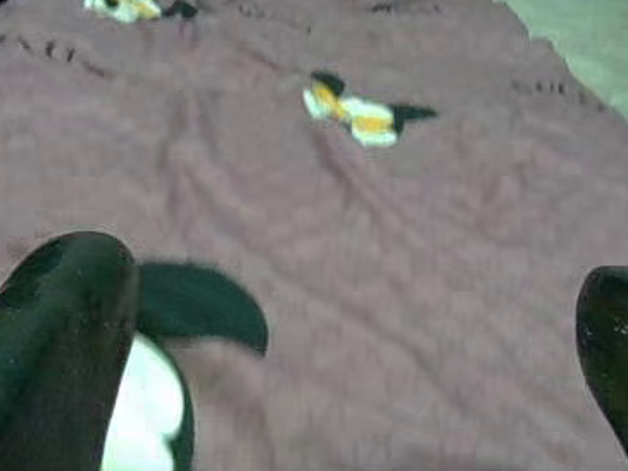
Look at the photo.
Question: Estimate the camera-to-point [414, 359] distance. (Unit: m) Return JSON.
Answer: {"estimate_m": 0.367}

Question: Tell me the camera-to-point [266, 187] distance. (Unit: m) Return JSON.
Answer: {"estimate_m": 0.493}

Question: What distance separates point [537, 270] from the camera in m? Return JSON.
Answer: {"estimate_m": 0.452}

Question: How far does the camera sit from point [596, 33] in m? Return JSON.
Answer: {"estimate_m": 1.023}

